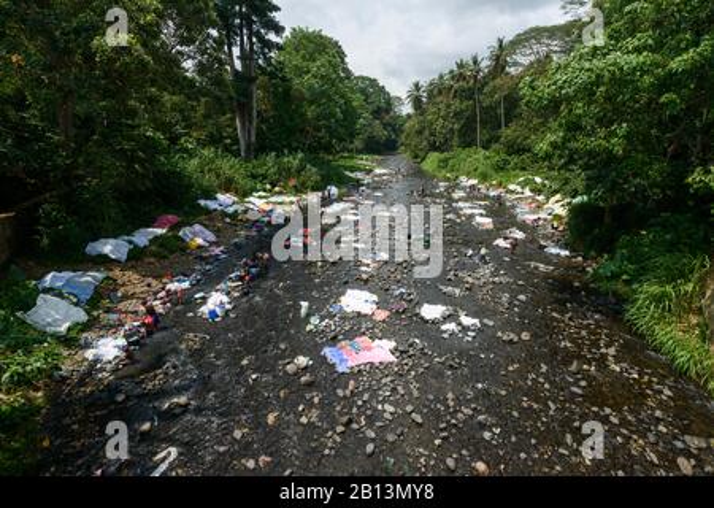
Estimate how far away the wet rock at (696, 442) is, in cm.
396.5
